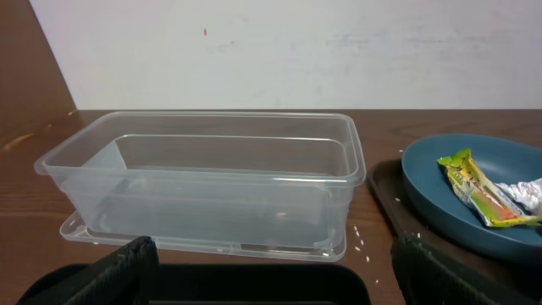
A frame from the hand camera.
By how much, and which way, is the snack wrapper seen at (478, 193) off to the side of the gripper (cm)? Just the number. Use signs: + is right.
24.3
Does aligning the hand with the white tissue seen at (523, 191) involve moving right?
yes
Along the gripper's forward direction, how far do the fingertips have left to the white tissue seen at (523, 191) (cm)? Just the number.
19.9
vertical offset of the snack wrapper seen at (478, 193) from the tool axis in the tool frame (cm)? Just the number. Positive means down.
11.2
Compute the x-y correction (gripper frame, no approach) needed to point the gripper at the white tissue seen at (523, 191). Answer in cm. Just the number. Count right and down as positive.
(29.6, 11.1)
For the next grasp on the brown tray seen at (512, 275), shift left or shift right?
right
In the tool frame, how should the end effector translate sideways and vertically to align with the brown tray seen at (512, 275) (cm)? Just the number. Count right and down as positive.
(22.4, 14.2)
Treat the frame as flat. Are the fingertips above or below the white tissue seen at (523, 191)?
below
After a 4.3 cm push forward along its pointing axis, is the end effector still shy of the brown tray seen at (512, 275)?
yes
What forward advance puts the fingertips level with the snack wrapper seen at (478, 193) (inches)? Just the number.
7.8
